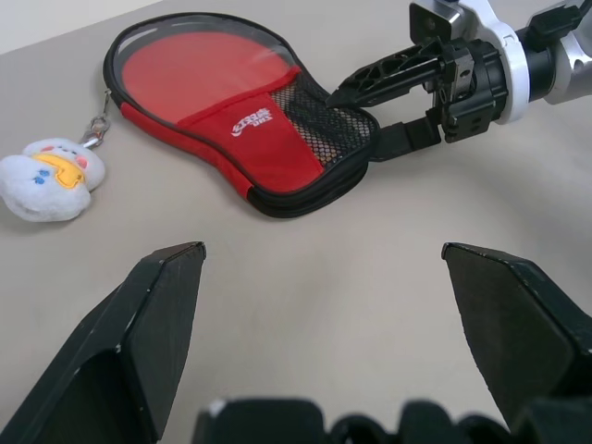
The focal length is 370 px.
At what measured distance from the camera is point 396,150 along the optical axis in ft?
0.938

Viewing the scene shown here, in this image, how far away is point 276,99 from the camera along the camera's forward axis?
0.321 m

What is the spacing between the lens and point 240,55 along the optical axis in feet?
1.206

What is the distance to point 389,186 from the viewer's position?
0.294 meters

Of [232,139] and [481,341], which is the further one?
[232,139]

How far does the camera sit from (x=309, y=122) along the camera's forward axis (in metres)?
0.300

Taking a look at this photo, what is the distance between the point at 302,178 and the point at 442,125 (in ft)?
0.338

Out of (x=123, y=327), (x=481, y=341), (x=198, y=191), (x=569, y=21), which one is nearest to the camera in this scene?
(x=123, y=327)

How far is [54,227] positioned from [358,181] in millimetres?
228

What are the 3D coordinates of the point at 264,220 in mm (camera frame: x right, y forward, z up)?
(-24, 270, 2)

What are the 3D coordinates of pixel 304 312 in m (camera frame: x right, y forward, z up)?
(0.005, 0.226, -0.055)

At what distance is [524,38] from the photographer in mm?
221

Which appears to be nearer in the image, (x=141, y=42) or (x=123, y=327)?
(x=123, y=327)

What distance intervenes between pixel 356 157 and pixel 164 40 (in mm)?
248

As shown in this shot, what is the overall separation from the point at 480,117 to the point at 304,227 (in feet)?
0.448

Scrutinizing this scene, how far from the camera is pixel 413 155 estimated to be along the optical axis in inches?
12.41

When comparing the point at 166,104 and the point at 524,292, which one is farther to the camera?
the point at 166,104

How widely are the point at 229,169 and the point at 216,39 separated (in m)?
0.191

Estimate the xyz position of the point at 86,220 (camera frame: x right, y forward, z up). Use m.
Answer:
(-0.154, 0.264, 0.002)

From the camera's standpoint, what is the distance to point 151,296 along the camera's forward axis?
2.63 inches

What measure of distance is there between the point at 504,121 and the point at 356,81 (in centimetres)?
10.1

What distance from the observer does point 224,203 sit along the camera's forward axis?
279mm

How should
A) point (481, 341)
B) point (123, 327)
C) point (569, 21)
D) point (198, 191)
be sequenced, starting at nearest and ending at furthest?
point (123, 327), point (481, 341), point (569, 21), point (198, 191)
